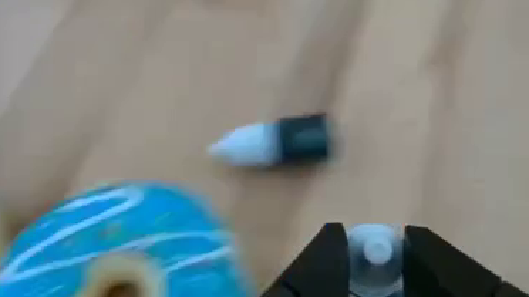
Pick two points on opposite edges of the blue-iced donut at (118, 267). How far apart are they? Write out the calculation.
True size ≈ 7.8 cm
Edges: (0, 265), (233, 256)
Size in pixels = √((233 − 0)² + (265 − 256)²) = 233 px
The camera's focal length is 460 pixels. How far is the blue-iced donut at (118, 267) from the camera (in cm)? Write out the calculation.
Distance = focal length × true size / size in pixels = 460 × 7.8 / 233 = 15.4 cm
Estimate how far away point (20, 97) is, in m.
0.208
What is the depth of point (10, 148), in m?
0.198
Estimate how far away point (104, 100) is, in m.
0.207
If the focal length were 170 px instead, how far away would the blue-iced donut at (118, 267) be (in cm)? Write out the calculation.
Distance = focal length × true size / size in pixels = 170 × 7.8 / 233 = 5.7 cm
